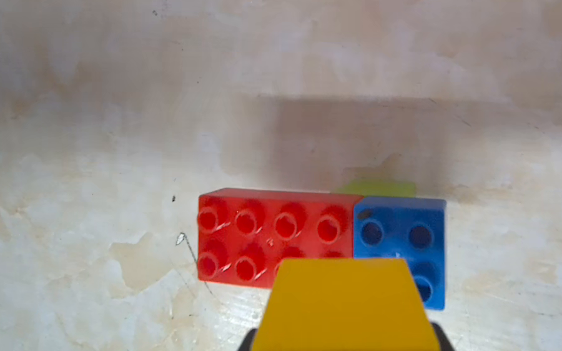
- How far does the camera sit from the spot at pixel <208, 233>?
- Approx. 17.9 centimeters.
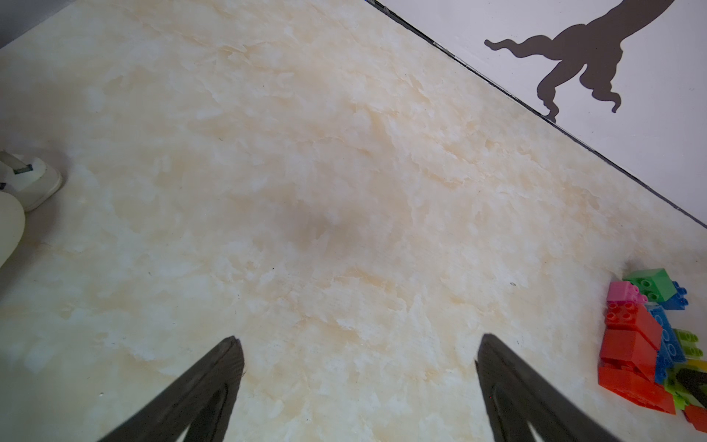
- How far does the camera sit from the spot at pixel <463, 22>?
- Approx. 39.1 centimeters.
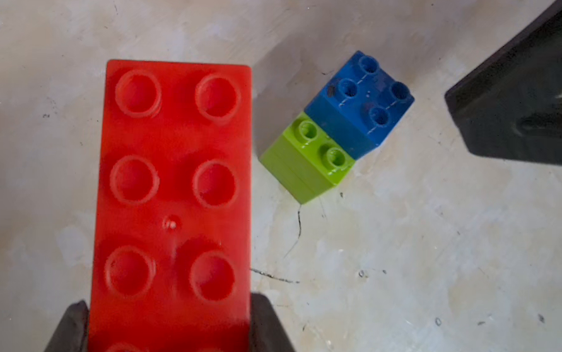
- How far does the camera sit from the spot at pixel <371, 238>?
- Approx. 25.0 centimeters.
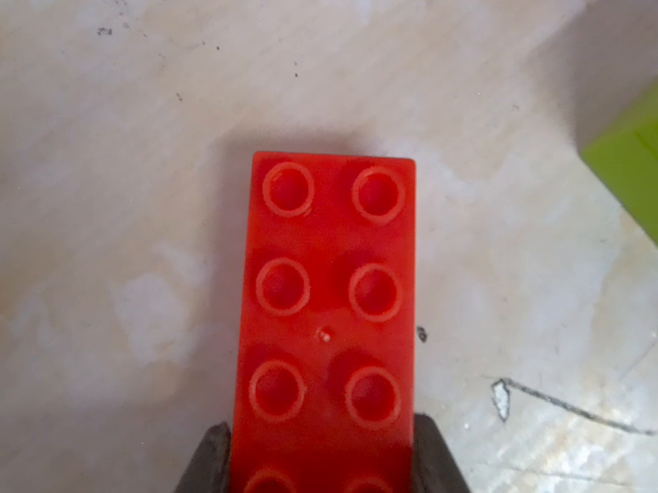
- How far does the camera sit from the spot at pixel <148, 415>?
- Approx. 10.3 centimeters.
